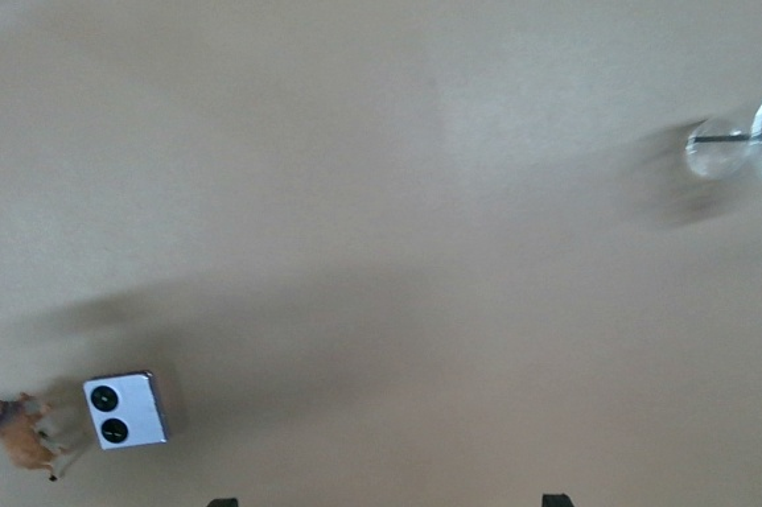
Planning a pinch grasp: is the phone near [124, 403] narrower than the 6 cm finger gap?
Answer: no
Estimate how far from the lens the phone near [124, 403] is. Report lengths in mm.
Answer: 569 mm
